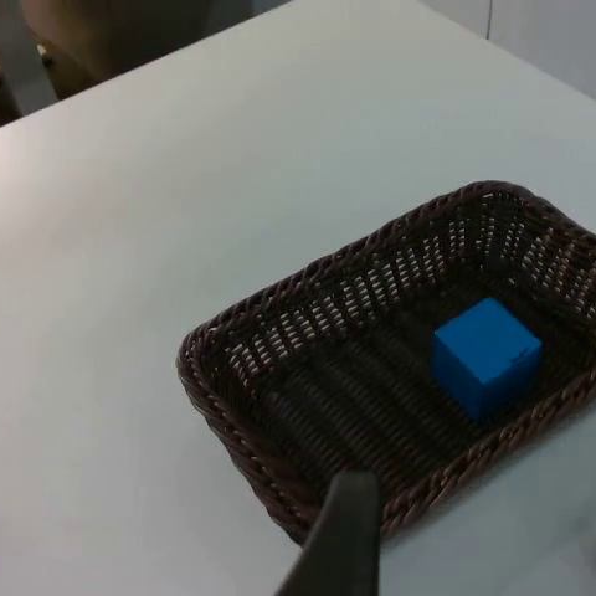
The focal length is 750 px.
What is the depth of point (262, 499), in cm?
42.3
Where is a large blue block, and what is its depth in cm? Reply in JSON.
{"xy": [483, 355], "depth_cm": 47.9}
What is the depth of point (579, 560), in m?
0.460
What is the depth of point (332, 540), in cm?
9.2
